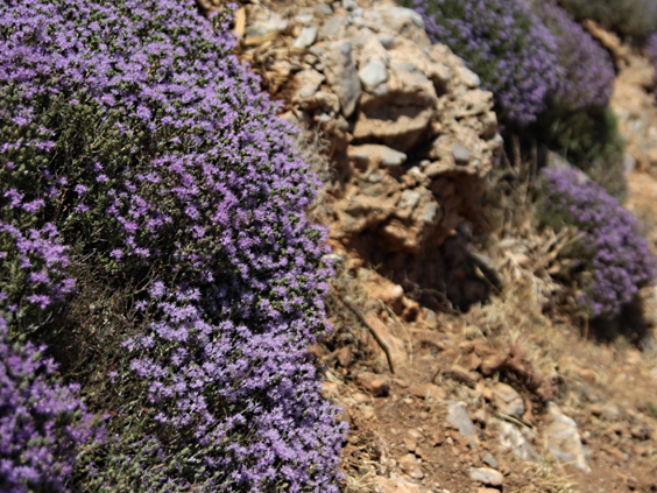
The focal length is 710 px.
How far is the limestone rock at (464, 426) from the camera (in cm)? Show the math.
Edge pixels: (450, 401), (471, 445)
Physical span ~ 27.1 cm
Apparent span = sqrt((471 - 450)**2 + (445 - 401)**2) = 49 px
Distance = focal length * physical span / apparent span = 710 * 27.1 / 49 = 392.7 cm
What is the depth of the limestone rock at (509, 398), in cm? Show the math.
Edge pixels: (507, 384), (507, 417)
Physical span ~ 20.0 cm
Apparent span = 417 - 384 = 33 px
Distance = focal length * physical span / apparent span = 710 * 20.0 / 33 = 430.3 cm
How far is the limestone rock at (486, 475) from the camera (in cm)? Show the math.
Edge pixels: (468, 473), (504, 479)
Physical span ~ 18.5 cm
Apparent span = sqrt((504 - 468)**2 + (479 - 473)**2) = 36 px
Distance = focal length * physical span / apparent span = 710 * 18.5 / 36 = 364.9 cm
